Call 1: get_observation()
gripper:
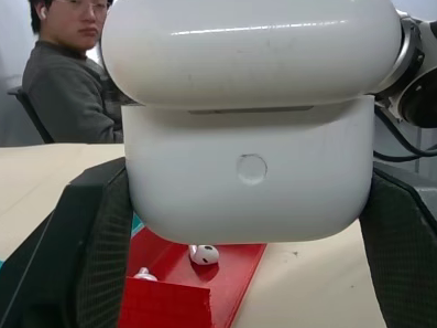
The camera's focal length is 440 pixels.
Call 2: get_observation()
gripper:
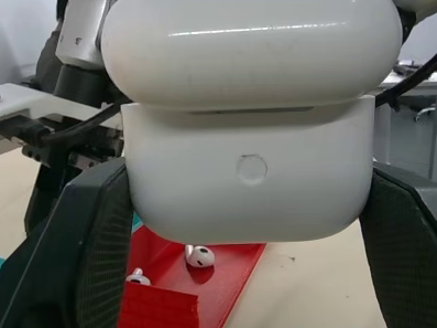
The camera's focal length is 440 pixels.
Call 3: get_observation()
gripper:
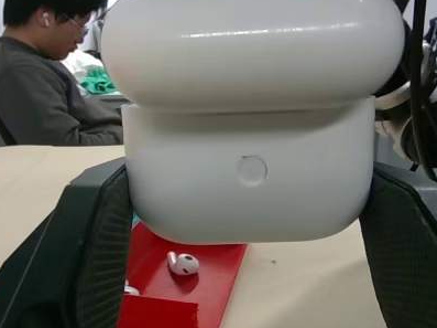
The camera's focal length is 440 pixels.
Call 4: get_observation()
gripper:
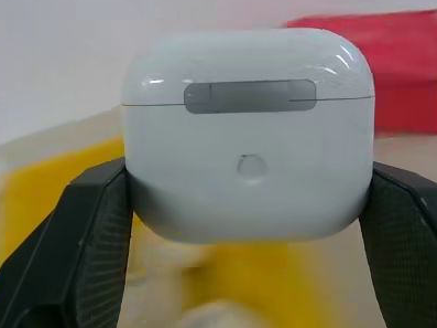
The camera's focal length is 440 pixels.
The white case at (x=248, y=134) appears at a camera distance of 3.4 inches.
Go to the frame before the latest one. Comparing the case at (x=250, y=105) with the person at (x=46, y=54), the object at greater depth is the person.
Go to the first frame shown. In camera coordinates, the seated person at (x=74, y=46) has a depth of 39.2 inches.
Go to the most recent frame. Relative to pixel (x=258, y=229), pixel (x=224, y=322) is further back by 4.8 inches.
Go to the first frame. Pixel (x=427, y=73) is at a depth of 12.4 inches.
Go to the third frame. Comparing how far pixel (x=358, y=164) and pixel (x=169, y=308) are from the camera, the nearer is pixel (x=358, y=164).
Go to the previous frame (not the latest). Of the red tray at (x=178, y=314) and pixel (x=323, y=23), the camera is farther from the red tray at (x=178, y=314).
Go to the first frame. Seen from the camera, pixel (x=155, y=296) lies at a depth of 9.3 inches.
